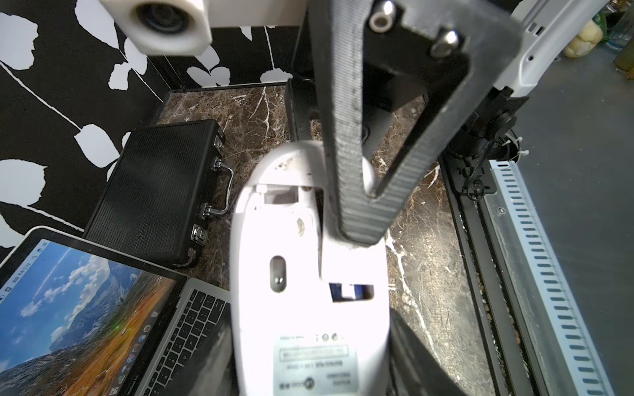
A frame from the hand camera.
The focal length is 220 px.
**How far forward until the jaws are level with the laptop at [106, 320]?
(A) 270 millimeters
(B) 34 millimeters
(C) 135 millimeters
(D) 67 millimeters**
(C)

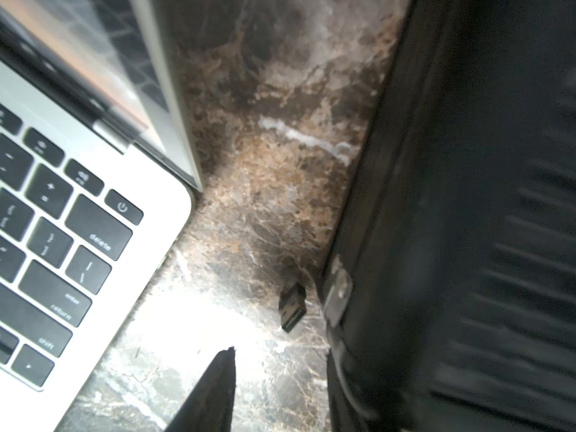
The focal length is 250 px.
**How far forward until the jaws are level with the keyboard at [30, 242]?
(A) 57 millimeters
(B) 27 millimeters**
(B)

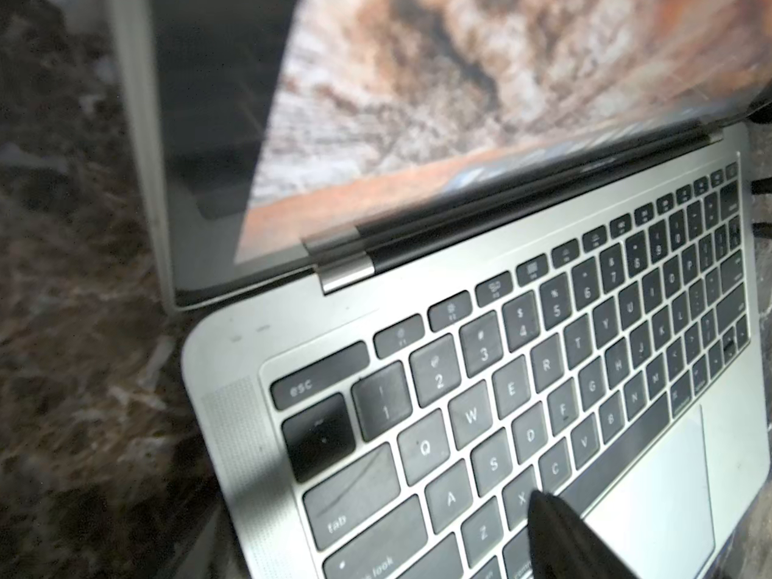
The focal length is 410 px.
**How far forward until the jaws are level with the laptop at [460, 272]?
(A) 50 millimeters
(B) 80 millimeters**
(A)

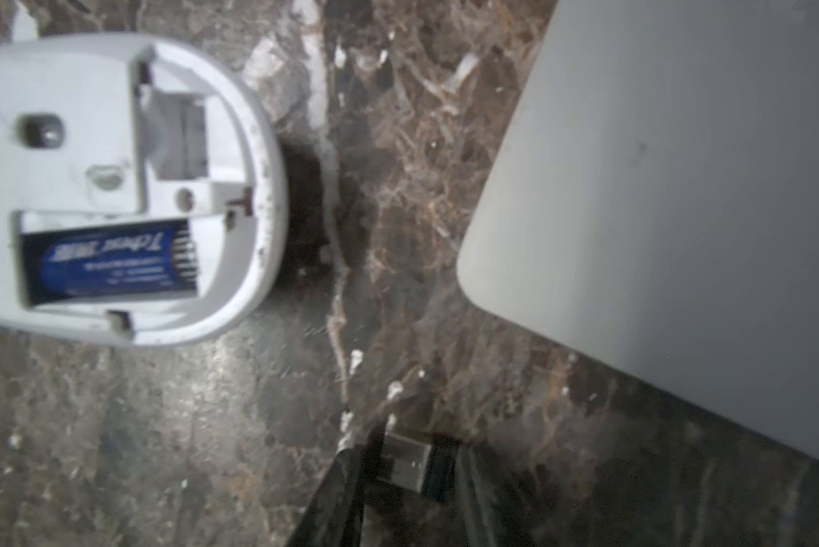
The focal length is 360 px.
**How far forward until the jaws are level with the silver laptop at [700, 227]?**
18 millimeters

